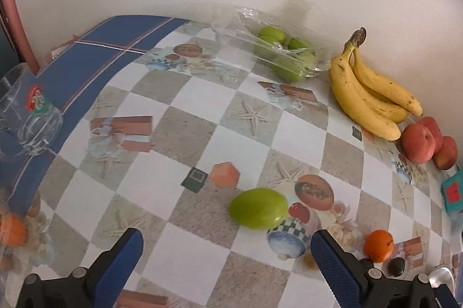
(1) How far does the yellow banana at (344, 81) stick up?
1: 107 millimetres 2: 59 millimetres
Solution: 2
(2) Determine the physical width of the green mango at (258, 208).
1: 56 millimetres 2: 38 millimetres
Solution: 2
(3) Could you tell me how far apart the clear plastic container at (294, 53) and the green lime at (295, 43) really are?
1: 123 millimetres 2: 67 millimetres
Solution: 2
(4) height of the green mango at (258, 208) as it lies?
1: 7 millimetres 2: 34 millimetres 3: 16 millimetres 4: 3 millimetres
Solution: 2
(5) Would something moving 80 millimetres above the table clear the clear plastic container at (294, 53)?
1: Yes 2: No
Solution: 1
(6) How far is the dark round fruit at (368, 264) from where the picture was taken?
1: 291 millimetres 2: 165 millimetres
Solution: 2
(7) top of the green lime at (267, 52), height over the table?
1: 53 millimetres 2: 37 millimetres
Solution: 1
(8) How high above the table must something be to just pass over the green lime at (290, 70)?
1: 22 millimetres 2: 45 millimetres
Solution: 2
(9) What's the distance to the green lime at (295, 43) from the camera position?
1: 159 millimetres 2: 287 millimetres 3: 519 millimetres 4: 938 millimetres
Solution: 2
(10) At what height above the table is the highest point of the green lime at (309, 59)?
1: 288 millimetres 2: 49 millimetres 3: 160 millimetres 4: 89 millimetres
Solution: 2
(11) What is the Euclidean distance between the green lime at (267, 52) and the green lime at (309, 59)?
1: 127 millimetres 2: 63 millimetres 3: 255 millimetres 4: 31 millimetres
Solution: 2
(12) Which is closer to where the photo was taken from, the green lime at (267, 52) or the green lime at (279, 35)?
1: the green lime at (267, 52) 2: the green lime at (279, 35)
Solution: 1
